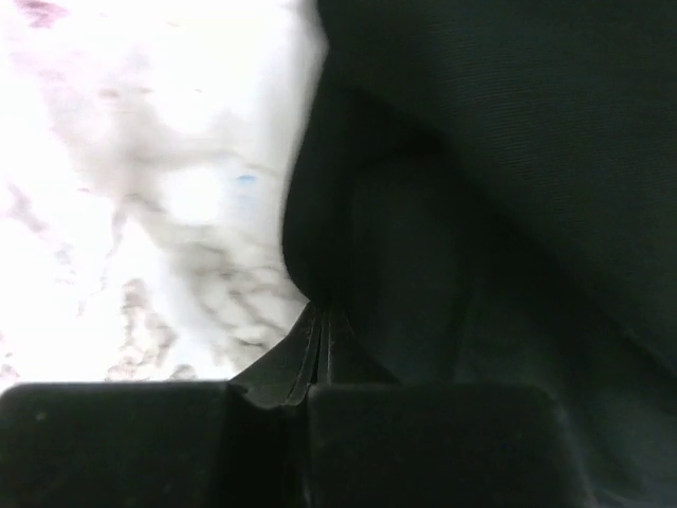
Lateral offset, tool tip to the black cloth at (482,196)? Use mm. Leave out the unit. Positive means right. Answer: +51
